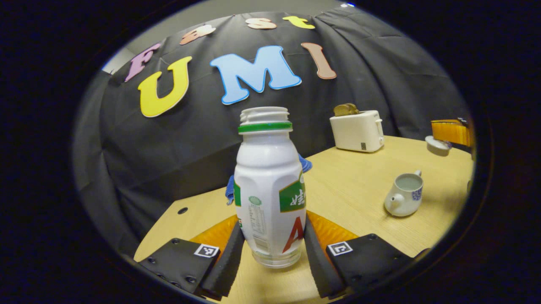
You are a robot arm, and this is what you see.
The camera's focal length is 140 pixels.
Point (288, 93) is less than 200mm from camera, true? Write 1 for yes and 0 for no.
0

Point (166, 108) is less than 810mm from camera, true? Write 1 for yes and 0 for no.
1

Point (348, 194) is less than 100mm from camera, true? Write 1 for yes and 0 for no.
0

